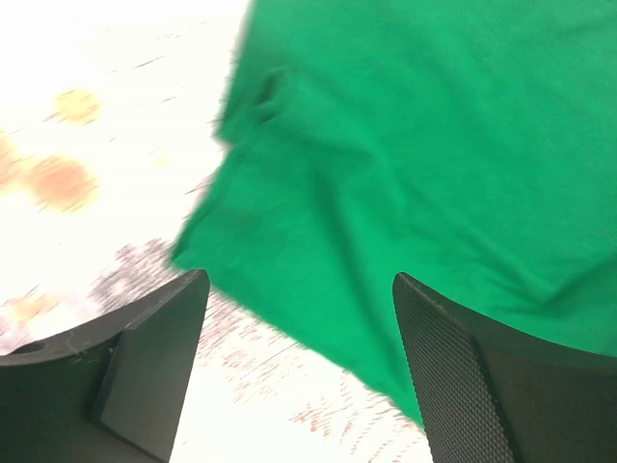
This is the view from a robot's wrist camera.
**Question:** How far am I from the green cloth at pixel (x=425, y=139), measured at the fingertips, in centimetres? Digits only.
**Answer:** 13.8

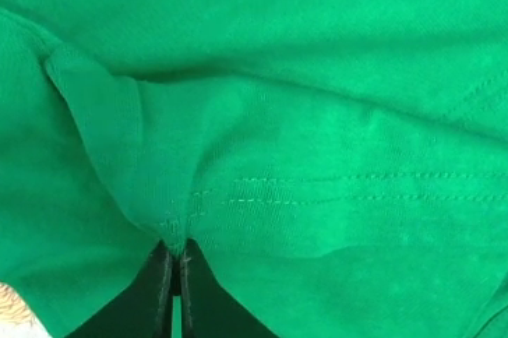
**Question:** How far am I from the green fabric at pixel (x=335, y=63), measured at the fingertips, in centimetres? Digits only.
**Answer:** 6.9

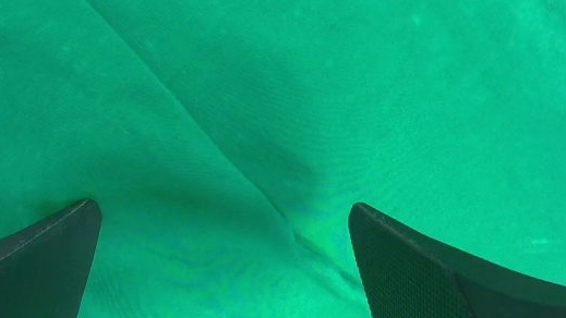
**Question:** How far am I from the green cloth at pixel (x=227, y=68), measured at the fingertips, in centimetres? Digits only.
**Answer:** 4.9

